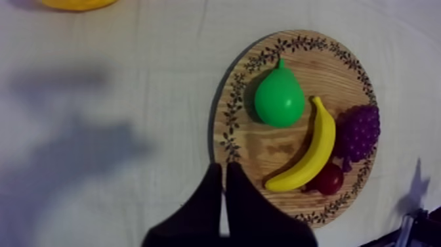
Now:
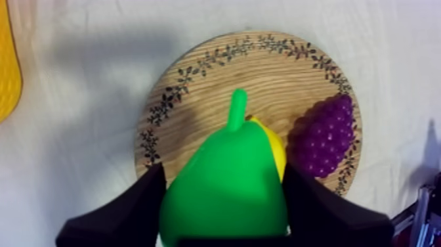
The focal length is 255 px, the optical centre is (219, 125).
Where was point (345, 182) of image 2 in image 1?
[361, 181]
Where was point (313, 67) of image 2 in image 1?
[357, 78]
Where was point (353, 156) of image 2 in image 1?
[370, 159]
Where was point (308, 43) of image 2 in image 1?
[357, 60]
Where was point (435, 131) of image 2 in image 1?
[420, 170]
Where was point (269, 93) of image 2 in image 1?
[328, 85]
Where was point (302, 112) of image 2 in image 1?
[344, 109]
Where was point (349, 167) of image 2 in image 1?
[366, 167]
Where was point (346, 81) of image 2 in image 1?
[374, 97]
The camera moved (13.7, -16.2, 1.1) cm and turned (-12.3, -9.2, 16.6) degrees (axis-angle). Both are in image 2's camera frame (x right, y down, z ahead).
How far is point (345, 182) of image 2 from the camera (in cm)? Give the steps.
Match in image 1: (361, 181)
Lens distortion: too large to triangulate
Depth by eye ≈ 36.8 cm
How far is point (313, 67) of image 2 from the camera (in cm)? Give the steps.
Match in image 1: (357, 78)
Lens distortion: too large to triangulate
Depth by eye ≈ 32.3 cm
